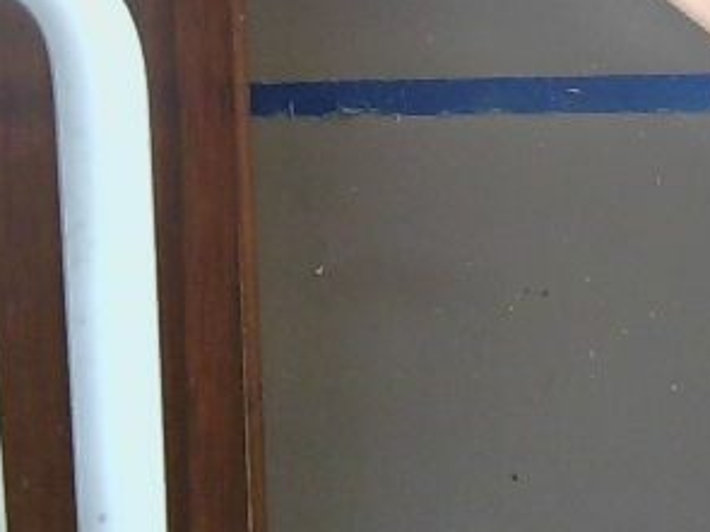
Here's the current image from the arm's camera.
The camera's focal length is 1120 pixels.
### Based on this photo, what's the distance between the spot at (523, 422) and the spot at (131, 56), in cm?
The distance is about 18.5cm.

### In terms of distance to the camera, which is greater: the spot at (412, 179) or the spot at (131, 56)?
The spot at (412, 179) is farther.

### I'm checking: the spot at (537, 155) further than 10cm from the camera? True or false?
true

